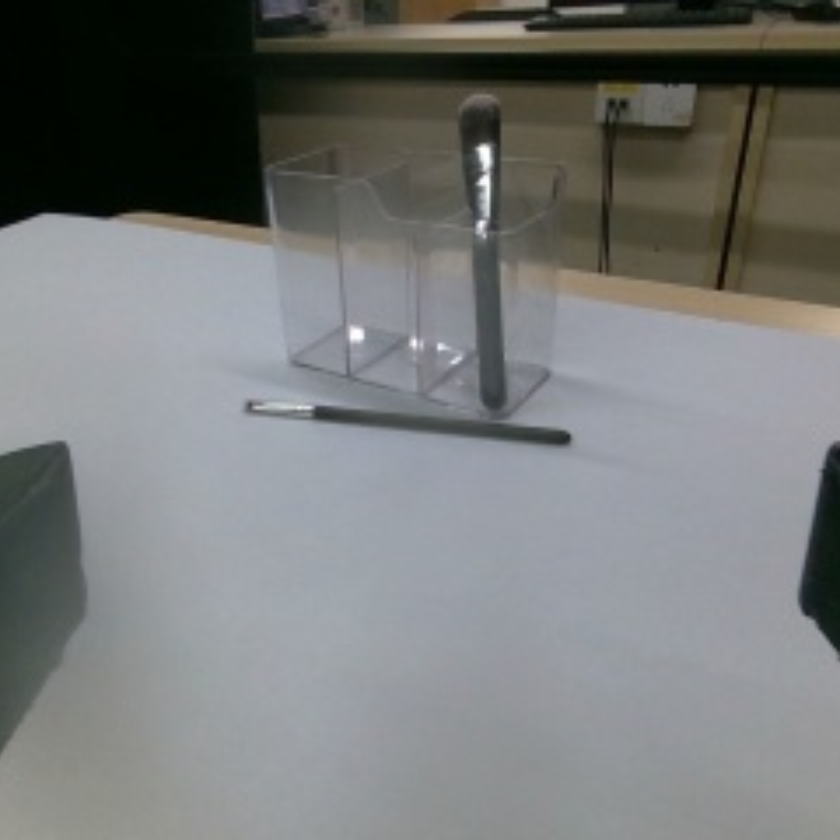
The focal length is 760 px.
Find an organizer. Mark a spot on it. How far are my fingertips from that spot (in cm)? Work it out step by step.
Where the fingertips would meet: at (433, 462), depth ≈ 11.2 cm
Organizer: at (372, 218), depth ≈ 32.5 cm
Ahead = object depth − fingertip depth = 32.5 − 11.2 = 21.3 cm
Right of the fingertips ≈ -0.9 cm
Down from the fingertips ≈ -9.2 cm
Straight-line distance = √(ahead² + right² + down²) = √(21.3² + (-0.9)² + (-9.2)²) = 23.2 cm
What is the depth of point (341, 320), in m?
0.362
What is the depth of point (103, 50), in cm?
143.6
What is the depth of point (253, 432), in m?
0.341
